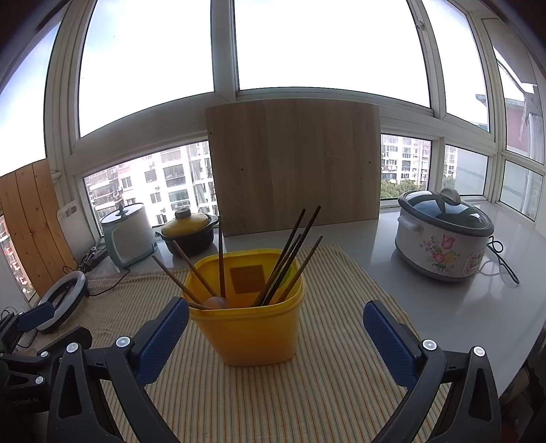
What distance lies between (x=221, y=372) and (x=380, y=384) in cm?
23.3

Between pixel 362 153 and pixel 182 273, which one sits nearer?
pixel 182 273

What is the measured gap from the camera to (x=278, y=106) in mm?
527

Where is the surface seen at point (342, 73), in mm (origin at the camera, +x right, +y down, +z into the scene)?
(253, -605, 575)

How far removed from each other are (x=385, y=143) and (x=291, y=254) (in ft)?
2.425

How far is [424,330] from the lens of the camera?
0.277 m

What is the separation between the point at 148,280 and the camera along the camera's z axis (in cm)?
46.7

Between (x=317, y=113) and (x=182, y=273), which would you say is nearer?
(x=182, y=273)

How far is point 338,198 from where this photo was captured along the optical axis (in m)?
0.663

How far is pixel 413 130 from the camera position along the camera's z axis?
0.631 m

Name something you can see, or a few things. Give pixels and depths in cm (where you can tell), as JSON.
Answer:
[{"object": "dark chopsticks", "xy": [293, 252], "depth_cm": 26.2}, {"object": "yellow tub", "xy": [252, 327], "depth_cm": 20.8}, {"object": "wooden spoon", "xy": [214, 301], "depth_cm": 24.7}, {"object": "bench", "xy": [478, 306]}]

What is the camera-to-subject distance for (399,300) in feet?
1.162

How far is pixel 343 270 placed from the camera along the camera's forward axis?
455 millimetres

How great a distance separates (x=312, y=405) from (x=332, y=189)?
595 mm

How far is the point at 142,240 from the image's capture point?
0.556m

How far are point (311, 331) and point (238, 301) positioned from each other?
132mm

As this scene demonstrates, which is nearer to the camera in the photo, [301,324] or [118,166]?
[301,324]

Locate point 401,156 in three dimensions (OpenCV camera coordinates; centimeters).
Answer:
(55.1, -35.0, 74.4)
